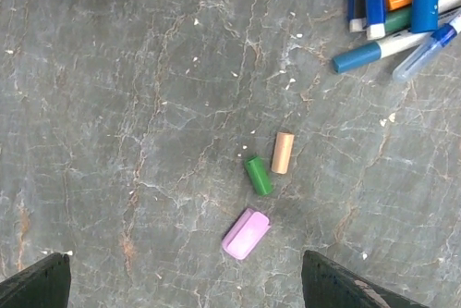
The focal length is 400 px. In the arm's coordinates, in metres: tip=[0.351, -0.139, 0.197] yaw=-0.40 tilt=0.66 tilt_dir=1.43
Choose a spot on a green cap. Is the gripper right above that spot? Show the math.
Green cap: pixel (255, 166)
Spot straight below the gripper: (229, 178)
Offset right in the picture ~ 0.020 m
Offset up in the picture ~ 0.011 m
Picture right, in the arm's axes = (cos(yaw), sin(yaw)) = (cos(-0.40), sin(-0.40)) = (0.921, -0.389)
Picture up, in the arm's axes = (-sin(yaw), cos(yaw)) = (0.389, 0.921)
Move = offset right * picture right + offset up * picture up = 0.020 * (0.921, -0.389) + 0.011 * (0.389, 0.921) = (0.023, 0.002) m
New position = tip + move = (0.351, -0.139) + (0.023, 0.002) = (0.374, -0.137) m
Distance to move = sqrt(0.023**2 + 0.002**2) = 0.023 m
Lined up (within 0.02 m)? 0.023 >= 0.02, so no
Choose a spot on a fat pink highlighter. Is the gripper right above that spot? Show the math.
Fat pink highlighter: pixel (252, 226)
Spot straight below the gripper: (229, 178)
Offset right in the picture ~ 0.020 m
Offset up in the picture ~ -0.035 m
Picture right, in the arm's axes = (cos(yaw), sin(yaw)) = (cos(-0.40), sin(-0.40)) = (0.921, -0.389)
Picture up, in the arm's axes = (-sin(yaw), cos(yaw)) = (0.389, 0.921)
Move = offset right * picture right + offset up * picture up = 0.020 * (0.921, -0.389) + (-0.035) * (0.389, 0.921) = (0.005, -0.040) m
New position = tip + move = (0.351, -0.139) + (0.005, -0.040) = (0.356, -0.179) m
Distance to move = sqrt(0.005**2 + (-0.040)**2) = 0.040 m
Lined up (within 0.02 m)? 0.040 >= 0.02, so no
